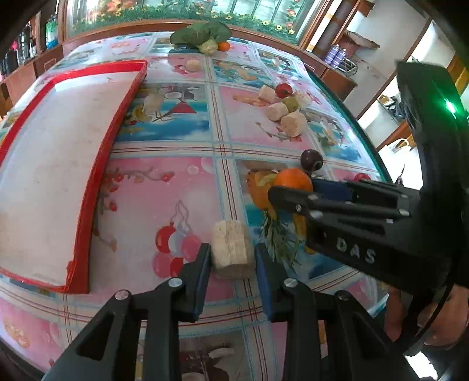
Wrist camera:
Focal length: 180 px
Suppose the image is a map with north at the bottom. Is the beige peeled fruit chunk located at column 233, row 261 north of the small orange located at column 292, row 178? Yes
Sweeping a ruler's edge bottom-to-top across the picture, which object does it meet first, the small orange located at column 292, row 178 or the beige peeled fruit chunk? The beige peeled fruit chunk
